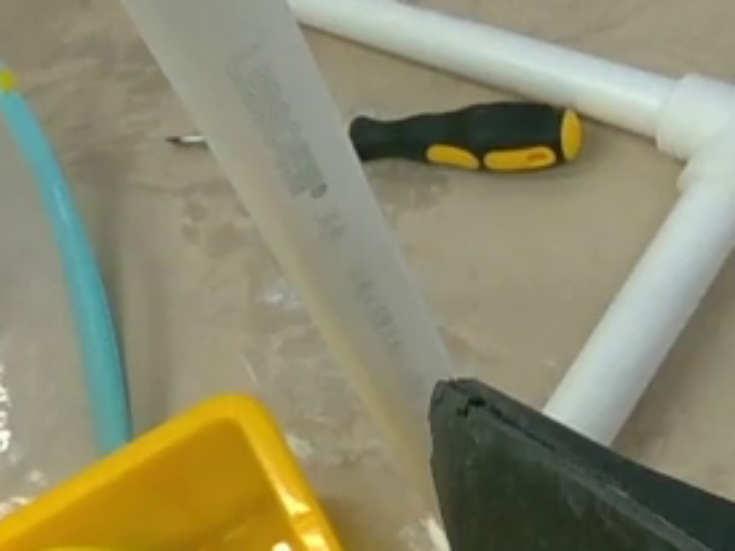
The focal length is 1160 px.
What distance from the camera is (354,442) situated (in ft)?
1.578

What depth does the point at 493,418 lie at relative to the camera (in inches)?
5.34

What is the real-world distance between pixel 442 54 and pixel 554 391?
0.179m

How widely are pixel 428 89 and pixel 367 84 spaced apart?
0.032 metres

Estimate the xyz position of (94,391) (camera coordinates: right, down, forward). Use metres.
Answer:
(-0.117, 0.050, 0.491)

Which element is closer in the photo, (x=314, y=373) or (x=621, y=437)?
(x=621, y=437)

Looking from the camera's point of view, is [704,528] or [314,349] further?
[314,349]

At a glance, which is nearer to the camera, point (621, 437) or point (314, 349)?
point (621, 437)

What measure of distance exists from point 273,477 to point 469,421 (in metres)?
0.279

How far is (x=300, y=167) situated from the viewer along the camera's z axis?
22.1cm

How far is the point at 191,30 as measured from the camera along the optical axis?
191 mm

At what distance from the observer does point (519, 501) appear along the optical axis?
0.126 metres

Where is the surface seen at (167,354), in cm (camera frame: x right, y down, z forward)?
(-9.2, 3.6, 52.5)

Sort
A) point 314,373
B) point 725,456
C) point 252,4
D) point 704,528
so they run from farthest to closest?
point 314,373 > point 725,456 > point 252,4 > point 704,528

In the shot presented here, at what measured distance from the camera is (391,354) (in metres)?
0.283

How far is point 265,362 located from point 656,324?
15.8cm

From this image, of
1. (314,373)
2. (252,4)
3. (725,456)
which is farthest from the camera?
(314,373)

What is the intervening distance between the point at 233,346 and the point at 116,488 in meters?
0.106

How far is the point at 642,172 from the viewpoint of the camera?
51.3cm

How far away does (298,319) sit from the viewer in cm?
51.7

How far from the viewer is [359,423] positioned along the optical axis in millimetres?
485

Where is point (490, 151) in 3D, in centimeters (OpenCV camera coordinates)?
(4.9, -5.3, 51.1)

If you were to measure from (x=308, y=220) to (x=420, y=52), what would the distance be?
13.16 inches
